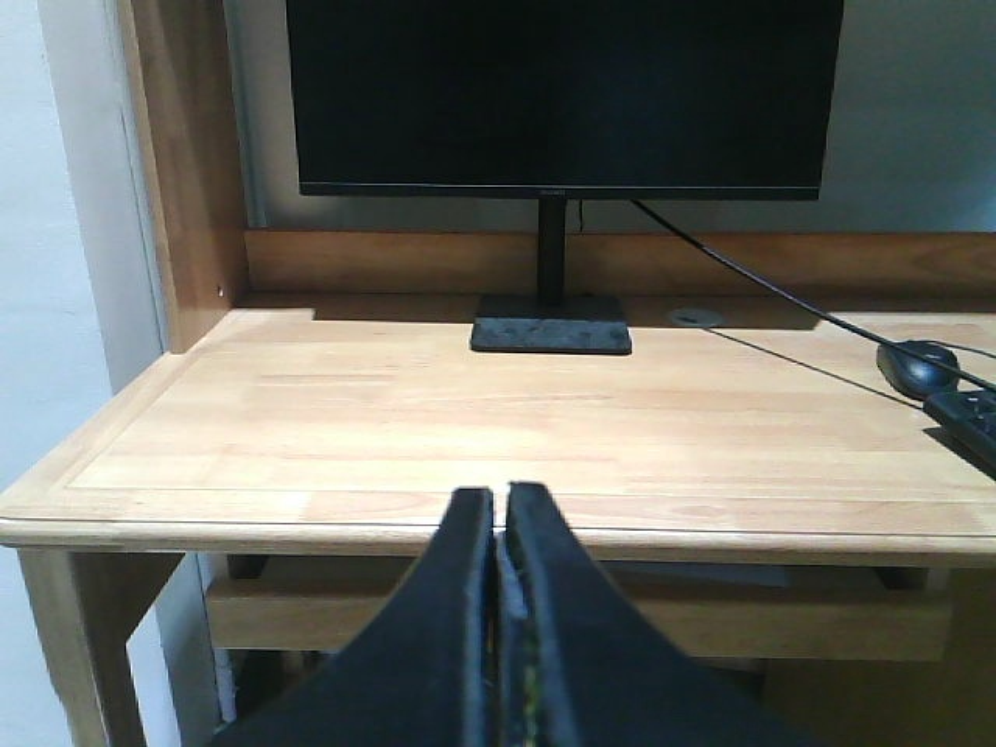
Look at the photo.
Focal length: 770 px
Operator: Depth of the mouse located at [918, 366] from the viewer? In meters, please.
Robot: 0.718
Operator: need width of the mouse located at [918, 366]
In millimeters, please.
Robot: 65
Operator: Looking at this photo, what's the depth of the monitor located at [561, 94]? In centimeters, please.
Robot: 77.6
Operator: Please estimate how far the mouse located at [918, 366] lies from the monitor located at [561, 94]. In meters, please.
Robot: 0.426
